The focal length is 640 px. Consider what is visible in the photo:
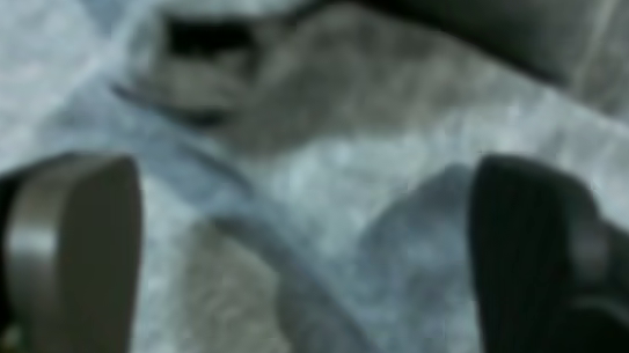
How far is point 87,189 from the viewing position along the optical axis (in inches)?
3.27

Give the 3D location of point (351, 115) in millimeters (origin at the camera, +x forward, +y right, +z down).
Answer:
(120, 7, -11)

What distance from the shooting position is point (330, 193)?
0.119 m

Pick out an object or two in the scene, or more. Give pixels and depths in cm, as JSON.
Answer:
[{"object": "t-shirt", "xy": [276, 168], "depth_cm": 12.0}]

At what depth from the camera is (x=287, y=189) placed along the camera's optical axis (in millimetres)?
120

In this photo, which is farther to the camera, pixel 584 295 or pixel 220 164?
pixel 220 164

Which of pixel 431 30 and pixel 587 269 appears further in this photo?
pixel 431 30

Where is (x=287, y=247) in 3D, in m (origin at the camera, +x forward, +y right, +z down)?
(0.123, -0.005, 0.014)

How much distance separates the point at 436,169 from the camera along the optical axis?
0.119m

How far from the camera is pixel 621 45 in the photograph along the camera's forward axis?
134mm

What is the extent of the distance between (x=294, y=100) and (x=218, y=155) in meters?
0.018

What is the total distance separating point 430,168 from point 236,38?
43mm

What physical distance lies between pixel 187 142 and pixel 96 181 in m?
0.037

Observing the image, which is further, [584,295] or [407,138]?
[407,138]

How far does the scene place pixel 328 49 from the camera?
12.2cm

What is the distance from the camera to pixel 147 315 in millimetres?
123

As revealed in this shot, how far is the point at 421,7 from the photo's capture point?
125 millimetres

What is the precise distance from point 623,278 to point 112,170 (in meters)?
0.068
